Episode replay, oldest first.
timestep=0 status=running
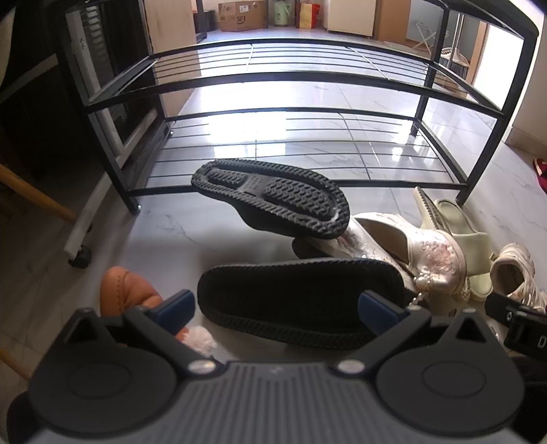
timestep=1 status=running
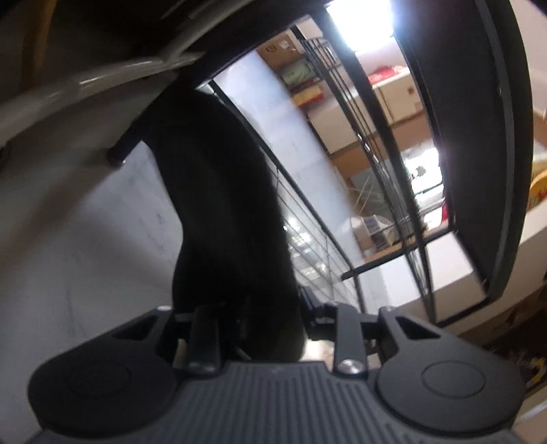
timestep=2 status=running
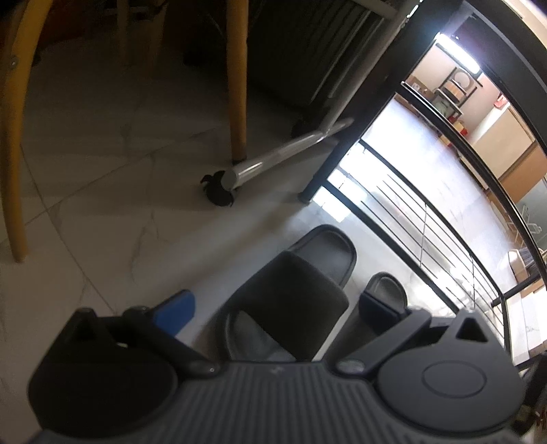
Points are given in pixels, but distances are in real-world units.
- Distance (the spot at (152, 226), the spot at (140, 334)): 23.9 centimetres
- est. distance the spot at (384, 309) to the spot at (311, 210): 33.3 centimetres
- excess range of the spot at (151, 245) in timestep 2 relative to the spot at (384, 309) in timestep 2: 16.7 centimetres
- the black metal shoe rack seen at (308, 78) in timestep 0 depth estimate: 28.7 centimetres
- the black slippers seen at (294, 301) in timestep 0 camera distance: 31.5 centimetres
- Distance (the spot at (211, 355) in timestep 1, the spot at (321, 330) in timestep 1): 5.4 centimetres
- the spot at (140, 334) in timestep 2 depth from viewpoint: 7.3 centimetres
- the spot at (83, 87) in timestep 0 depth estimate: 25.7 centimetres
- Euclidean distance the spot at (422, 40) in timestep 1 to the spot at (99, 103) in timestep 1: 52.9 centimetres
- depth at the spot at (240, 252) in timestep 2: 32.2 centimetres
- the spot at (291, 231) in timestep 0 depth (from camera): 33.8 centimetres
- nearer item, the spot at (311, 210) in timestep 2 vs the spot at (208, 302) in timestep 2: the spot at (208, 302) in timestep 2
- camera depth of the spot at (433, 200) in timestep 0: 48.1 centimetres
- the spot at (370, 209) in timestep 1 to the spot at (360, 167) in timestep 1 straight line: 46.9 centimetres
